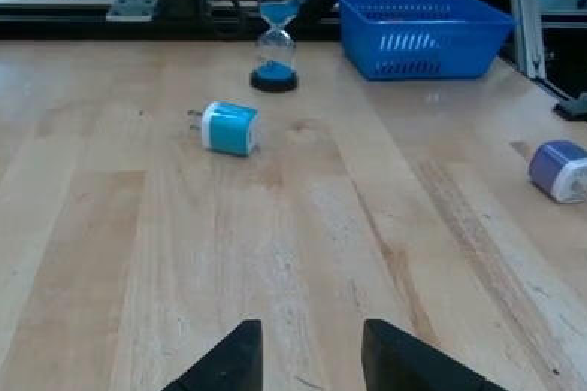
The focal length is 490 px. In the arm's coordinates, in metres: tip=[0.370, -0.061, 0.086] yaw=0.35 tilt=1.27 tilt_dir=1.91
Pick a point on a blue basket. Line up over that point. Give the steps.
Blue basket: pixel (415, 36)
Spot straight below the gripper: below the image
Gap right in the image ≈ 0.130 m
Gap up in the image ≈ 0.399 m
Image right, in the arm's axes = (cos(yaw), sin(yaw)) = (cos(0.35), sin(0.35)) = (0.939, 0.343)
Image up, in the arm's axes = (-sin(yaw), cos(yaw)) = (-0.343, 0.939)
Move = gap right × image right + gap up × image up = 0.130 × (0.939, 0.343) + 0.399 × (-0.343, 0.939) = (-0.015, 0.419) m
Target = tip + move = (0.370, -0.061) + (-0.015, 0.419) = (0.355, 0.358) m
Distance to move = √((-0.015)² + 0.419²) = 0.419 m
Lined up to begin with (within 0.02 m)? 0.419 ≥ 0.02, so no
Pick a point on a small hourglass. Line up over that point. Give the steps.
Small hourglass: pixel (277, 36)
Spot straight below the gripper: below the image
Gap right in the image ≈ 0.001 m
Gap up in the image ≈ 0.387 m
Image right, in the arm's axes = (cos(yaw), sin(yaw)) = (cos(0.35), sin(0.35)) = (0.939, 0.343)
Image up, in the arm's axes = (-sin(yaw), cos(yaw)) = (-0.343, 0.939)
Move = gap right × image right + gap up × image up = 0.001 × (0.939, 0.343) + 0.387 × (-0.343, 0.939) = (-0.132, 0.364) m
Target = tip + move = (0.370, -0.061) + (-0.132, 0.364) = (0.238, 0.303) m
Distance to move = √((-0.132)² + 0.364²) = 0.387 m
Lined up to begin with (within 0.02 m)? 0.387 ≥ 0.02, so no
